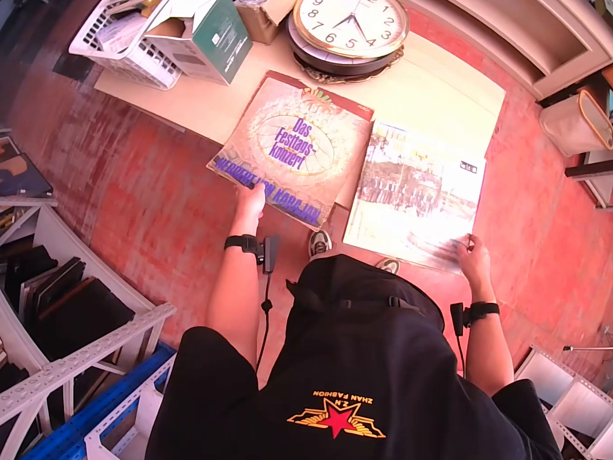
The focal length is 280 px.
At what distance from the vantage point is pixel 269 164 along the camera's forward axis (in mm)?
691

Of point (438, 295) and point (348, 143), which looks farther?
point (438, 295)

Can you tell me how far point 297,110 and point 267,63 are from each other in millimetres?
176

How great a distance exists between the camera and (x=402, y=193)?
630mm

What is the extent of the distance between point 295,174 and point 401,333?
0.478 m

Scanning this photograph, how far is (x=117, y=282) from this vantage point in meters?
1.437

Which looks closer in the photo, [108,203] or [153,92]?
[153,92]

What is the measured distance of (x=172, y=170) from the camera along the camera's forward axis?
1524 millimetres

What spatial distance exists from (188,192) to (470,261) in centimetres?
147.1

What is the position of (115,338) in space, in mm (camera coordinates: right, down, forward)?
(-836, 462, 949)

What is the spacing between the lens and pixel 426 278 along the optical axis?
4.657 feet

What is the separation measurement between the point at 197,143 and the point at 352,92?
1146 mm

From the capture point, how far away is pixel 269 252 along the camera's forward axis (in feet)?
1.746

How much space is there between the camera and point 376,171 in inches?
25.01

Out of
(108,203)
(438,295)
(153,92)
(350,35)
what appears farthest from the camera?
(108,203)

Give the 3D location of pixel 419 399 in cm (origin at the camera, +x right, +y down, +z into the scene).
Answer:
(10.0, 15.2, 20.5)

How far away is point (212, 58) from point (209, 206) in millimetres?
1064

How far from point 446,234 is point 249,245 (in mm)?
459

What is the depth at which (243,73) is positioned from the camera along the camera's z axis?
0.685m

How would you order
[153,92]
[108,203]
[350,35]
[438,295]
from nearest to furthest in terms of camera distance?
[350,35] < [153,92] < [438,295] < [108,203]

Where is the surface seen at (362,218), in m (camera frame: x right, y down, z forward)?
(0.129, -0.027, 0.641)

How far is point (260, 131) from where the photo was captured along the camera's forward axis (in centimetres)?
69.0
